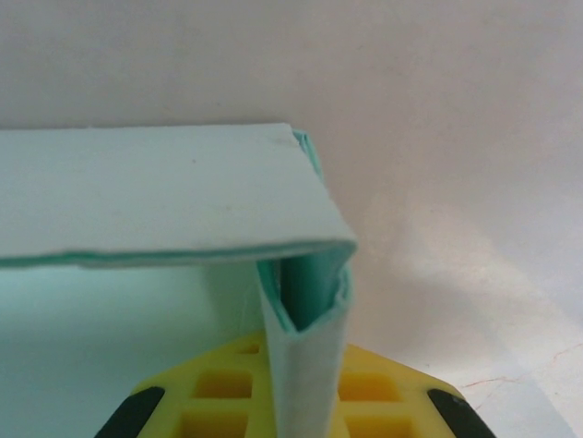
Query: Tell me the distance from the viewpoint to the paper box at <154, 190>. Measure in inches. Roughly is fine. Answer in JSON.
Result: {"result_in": 2}
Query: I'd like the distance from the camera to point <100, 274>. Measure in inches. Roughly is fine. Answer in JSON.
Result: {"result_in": 3}
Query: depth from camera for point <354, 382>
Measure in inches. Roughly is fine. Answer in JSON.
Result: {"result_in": 3}
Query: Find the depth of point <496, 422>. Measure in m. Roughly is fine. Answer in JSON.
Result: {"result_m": 0.15}
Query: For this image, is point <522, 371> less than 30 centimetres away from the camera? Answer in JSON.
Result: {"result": true}
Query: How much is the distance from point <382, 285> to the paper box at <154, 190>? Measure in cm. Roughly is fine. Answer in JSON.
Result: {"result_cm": 6}
